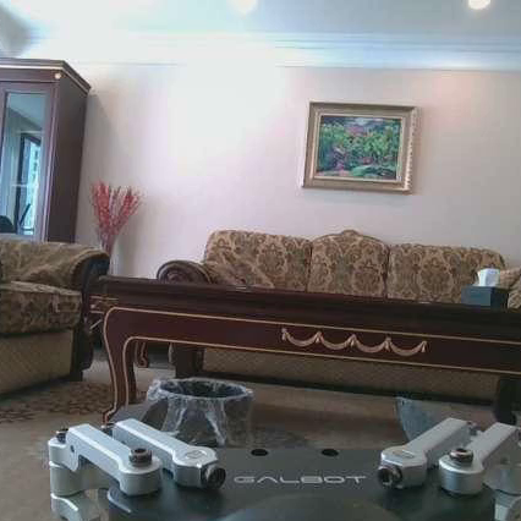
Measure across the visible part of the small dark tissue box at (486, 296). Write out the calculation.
Real size ≈ 16.6 cm
Endpoints: (461, 295), (508, 298)
Apparent size = √((508 − 461)² + (298 − 295)²) = 47 px
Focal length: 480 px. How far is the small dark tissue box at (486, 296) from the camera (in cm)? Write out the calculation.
Depth = focal length × real size / apparent size = 480 × 16.6 / 47 = 169.5 cm
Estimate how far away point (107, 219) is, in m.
3.623
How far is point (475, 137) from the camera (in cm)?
348.2
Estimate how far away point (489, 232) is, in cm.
344.9
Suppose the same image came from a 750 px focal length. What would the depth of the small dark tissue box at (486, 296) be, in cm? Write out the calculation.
Depth = focal length × real size / apparent size = 750 × 16.6 / 47 = 264.9 cm
